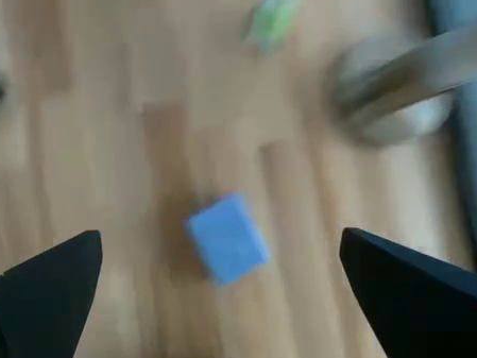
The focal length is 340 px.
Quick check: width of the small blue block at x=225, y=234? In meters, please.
Maybe 0.046 m.
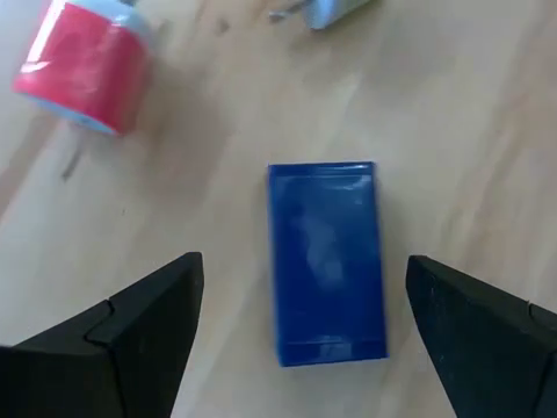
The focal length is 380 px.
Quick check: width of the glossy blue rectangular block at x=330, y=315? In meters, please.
Maybe 0.033 m.
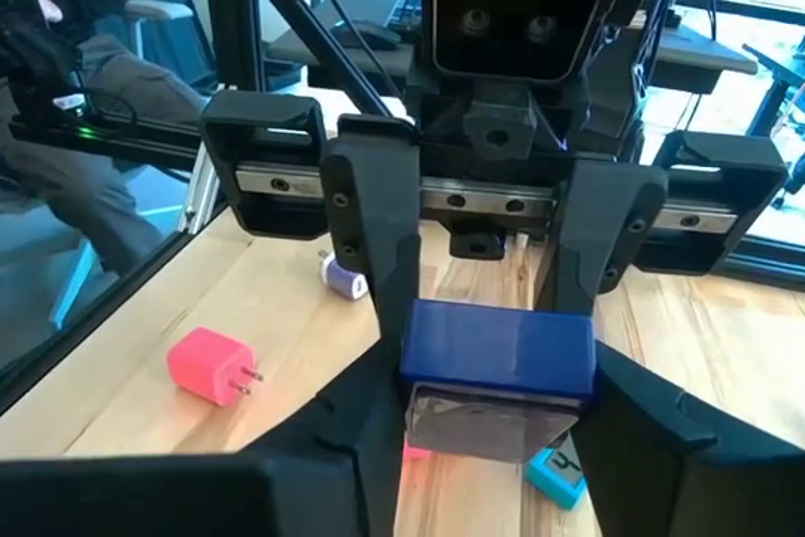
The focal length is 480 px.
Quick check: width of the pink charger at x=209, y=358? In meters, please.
Maybe 0.053 m.
